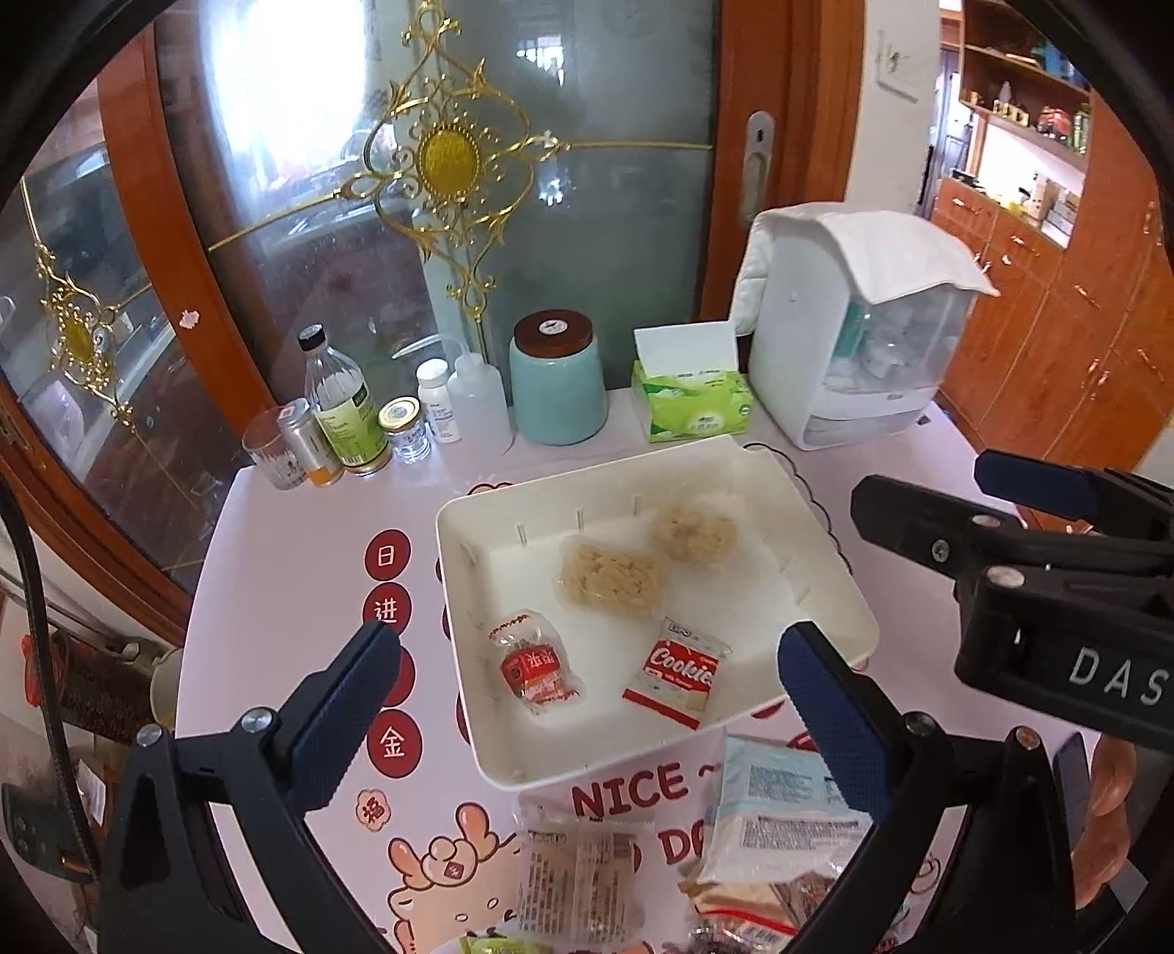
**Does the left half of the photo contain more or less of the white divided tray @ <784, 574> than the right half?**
Less.

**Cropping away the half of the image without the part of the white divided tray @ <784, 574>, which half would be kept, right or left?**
Right.

